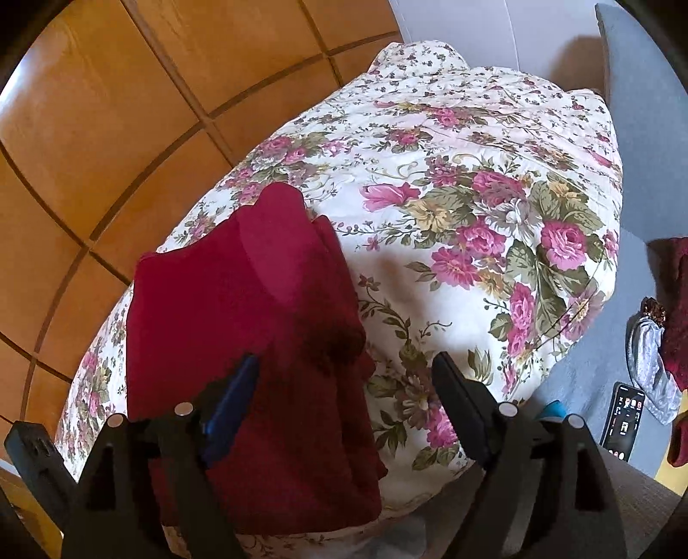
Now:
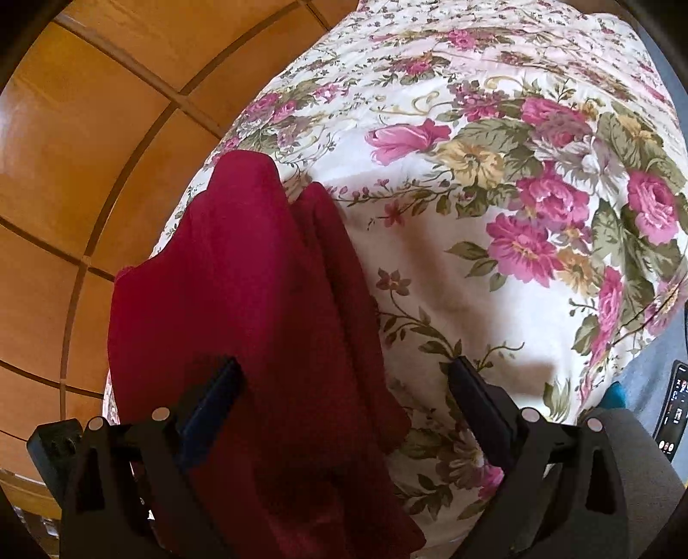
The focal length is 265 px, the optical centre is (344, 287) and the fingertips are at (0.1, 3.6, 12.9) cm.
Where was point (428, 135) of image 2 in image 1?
[403, 194]
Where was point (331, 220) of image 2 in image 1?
[331, 241]
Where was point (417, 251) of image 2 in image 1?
[386, 266]
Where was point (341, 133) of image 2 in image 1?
[342, 184]
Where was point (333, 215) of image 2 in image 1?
[334, 239]
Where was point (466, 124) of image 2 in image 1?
[431, 189]
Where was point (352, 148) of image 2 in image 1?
[349, 196]
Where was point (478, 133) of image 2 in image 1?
[438, 196]
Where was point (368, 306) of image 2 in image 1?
[351, 295]
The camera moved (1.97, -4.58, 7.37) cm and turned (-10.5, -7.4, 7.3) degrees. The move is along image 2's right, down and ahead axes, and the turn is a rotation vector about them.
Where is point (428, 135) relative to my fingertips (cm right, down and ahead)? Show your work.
In image 1: (403, 194)
Lens distortion: too large to triangulate
Estimated depth ≈ 17.1 cm
Right of the camera ≈ 6.4 cm
Down from the camera ≈ -11.7 cm
From the fingertips = (right, down, depth) - fingertips = (6.4, -11.7, 17.1) - (0.1, 3.6, 12.9) = (6.3, -15.3, 4.2) cm
Between the fingers? no
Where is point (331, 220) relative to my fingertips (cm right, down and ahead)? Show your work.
In image 1: (331, 241)
Lens distortion: small
Corrected for the turn = (331, 241) rotated by (10.5, 7.4, -7.3) degrees = (356, 189)
Disparity in y = 189 - 220 = -31 px
Pixels from centre = 189 - 287 = -98 px
Depth = (focal length · move down - pixels from centre · move ahead) / disparity = (265 · (-4.58) - (-98) · 7.37) / (-31) = (-1213.7 - (-722.26)) / (-31) = -491.44 / (-31) = 15.9 cm
Right of the camera = (x - centre x) · depth / focal length = (331 - 344) · 15.9 / 265 = -0.8 cm
Down from the camera = (y - centre y) · depth / focal length = (220 - 287) · 15.9 / 265 = -4.0 cm
From the fingertips = (right, down, depth) - fingertips = (-0.8, -4.0, 15.9) - (0.1, 3.6, 12.9) = (-0.9, -7.6, 3.0) cm
Between the fingers? no
